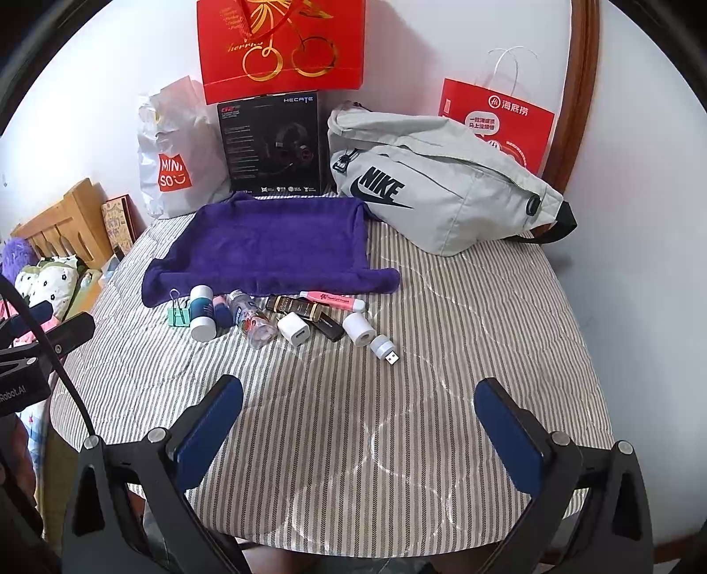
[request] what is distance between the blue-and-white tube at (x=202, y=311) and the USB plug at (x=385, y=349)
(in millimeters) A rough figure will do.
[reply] That's roughly 237 millimetres.
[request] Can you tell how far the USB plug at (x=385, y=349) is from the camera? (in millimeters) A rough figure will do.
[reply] Depth: 298 millimetres.
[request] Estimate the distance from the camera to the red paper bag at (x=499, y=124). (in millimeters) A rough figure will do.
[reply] It's roughly 391 millimetres from the lens.
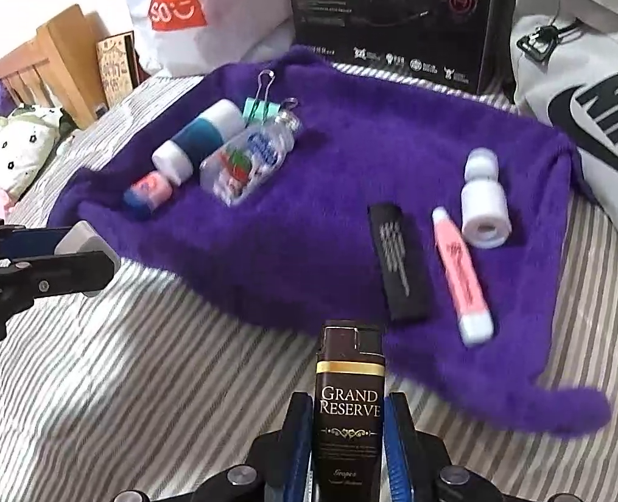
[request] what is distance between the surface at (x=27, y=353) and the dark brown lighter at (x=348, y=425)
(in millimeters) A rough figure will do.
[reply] That's roughly 273 millimetres.
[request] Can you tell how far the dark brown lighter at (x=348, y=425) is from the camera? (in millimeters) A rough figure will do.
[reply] Depth: 108 millimetres.
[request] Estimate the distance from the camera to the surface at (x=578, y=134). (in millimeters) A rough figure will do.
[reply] It's roughly 208 millimetres from the lens.
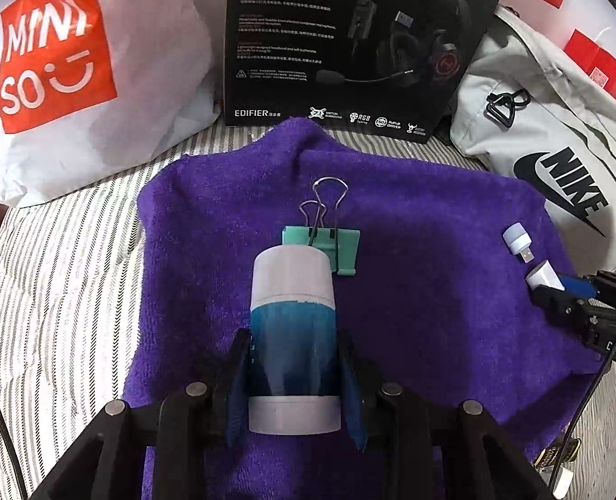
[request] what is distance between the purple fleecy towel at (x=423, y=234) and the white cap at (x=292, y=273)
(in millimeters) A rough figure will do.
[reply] That's roughly 123 millimetres.
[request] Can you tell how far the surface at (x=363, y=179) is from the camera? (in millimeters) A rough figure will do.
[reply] Depth: 177 millimetres.
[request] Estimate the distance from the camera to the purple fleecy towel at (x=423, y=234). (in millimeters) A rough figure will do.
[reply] It's roughly 187 millimetres from the lens.
